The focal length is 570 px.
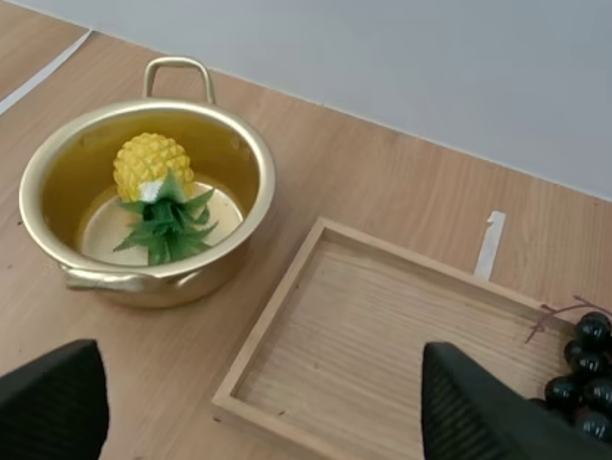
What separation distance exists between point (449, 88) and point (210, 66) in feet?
0.800

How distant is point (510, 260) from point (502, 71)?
0.497ft

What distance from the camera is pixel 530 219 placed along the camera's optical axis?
0.474 m

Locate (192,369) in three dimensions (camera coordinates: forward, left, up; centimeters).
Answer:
(37.8, 7.4, -9.1)

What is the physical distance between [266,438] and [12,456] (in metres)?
0.274

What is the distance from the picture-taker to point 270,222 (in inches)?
18.03

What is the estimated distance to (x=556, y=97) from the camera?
0.442 m

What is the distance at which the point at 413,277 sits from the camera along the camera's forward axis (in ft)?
1.379

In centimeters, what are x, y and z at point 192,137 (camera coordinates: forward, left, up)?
(44.5, 8.8, 7.2)

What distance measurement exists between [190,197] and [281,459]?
190mm

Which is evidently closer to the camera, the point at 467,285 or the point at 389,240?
the point at 467,285

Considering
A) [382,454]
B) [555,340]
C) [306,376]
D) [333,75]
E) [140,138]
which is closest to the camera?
[382,454]

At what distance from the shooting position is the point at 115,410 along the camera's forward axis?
35.9cm

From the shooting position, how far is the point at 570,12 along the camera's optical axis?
0.390 m

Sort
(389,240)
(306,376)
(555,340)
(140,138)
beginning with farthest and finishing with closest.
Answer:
1. (389,240)
2. (140,138)
3. (555,340)
4. (306,376)

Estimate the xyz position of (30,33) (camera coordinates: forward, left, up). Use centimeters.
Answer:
(59.6, 28.9, 20.6)

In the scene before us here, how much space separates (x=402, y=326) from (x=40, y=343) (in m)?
0.244

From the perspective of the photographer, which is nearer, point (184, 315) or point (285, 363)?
point (285, 363)

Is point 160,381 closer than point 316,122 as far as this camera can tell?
Yes

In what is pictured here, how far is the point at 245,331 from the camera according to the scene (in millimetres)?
397

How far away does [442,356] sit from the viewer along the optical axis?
0.105 metres

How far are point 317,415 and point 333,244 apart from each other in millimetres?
131

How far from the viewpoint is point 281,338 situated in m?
0.385
